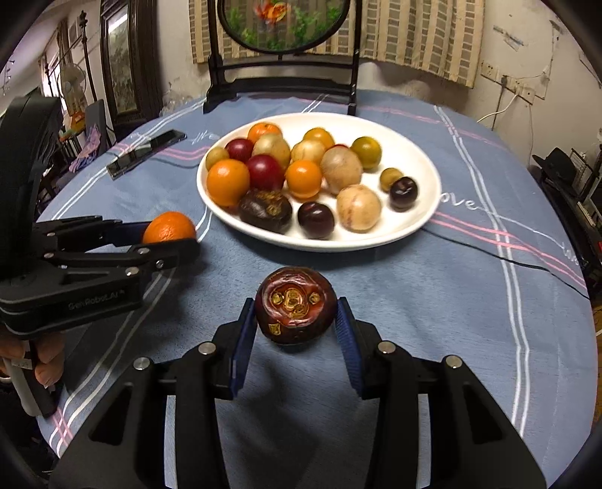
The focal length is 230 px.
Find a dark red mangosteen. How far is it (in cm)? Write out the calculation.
Position in the image: (296, 305)
Edge pixels: (257, 321), (332, 288)
Apparent size = √((332 - 257)² + (321 - 288)²) = 82 px
Physical size ≈ 4.0 cm
Depth = focal length × physical size / apparent size = 230 × 4.0 / 82 = 11.2 cm
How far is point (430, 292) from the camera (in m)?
0.153
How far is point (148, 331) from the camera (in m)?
0.137
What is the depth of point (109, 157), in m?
0.322
